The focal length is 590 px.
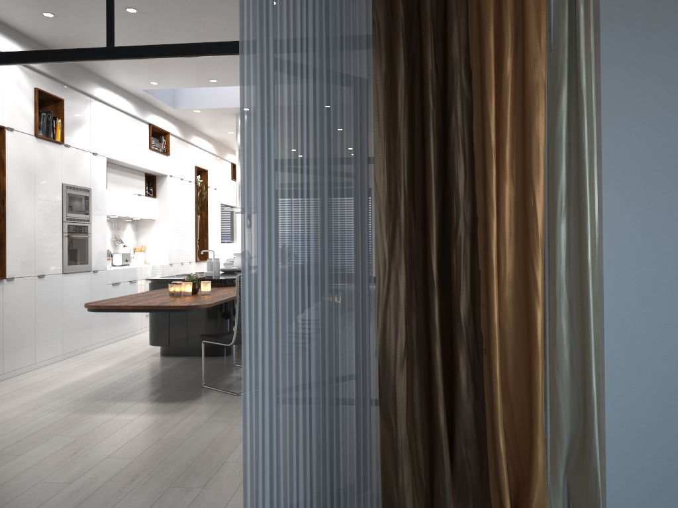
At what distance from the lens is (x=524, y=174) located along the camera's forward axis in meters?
2.14

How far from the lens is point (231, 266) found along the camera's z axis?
7937 mm

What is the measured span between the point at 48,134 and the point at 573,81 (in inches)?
225

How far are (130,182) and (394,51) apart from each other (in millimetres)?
7235

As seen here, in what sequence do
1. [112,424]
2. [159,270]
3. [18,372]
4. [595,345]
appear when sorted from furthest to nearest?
[159,270], [18,372], [112,424], [595,345]

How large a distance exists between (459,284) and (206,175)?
32.0ft

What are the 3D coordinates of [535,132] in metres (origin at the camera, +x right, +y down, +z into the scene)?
(0.71, -0.38, 2.11)

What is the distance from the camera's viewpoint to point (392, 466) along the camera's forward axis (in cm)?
204

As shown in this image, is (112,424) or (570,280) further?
(112,424)

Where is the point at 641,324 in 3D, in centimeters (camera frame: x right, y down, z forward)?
(113, 32, 218)

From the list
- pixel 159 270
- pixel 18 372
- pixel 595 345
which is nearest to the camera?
pixel 595 345

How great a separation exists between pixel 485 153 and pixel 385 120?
38 cm

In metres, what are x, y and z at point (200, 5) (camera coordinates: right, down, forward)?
(-0.61, -1.03, 2.60)

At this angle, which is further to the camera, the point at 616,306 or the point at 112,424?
the point at 112,424

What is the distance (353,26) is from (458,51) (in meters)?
0.42

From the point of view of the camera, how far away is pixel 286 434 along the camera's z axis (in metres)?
2.27

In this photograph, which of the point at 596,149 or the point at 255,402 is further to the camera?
the point at 255,402

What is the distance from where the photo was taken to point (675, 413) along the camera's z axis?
2.17 meters

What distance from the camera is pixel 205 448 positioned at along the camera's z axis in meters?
3.62

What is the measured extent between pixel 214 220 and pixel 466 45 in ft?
33.1

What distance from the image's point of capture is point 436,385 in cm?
208

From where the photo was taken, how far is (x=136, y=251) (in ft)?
30.6

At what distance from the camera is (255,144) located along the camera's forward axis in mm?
2320
